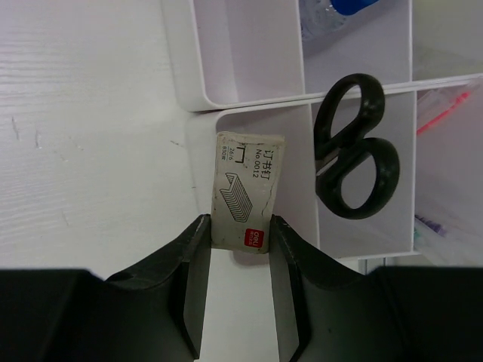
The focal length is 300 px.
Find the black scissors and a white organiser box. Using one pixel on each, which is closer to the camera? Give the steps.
Black scissors: pixel (348, 146), depth: about 13.8 cm
White organiser box: pixel (238, 52), depth: about 21.4 cm
Comparison: 13.8 < 21.4
Closer: black scissors
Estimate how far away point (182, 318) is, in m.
0.080
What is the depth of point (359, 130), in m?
0.131
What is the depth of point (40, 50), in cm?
18.0
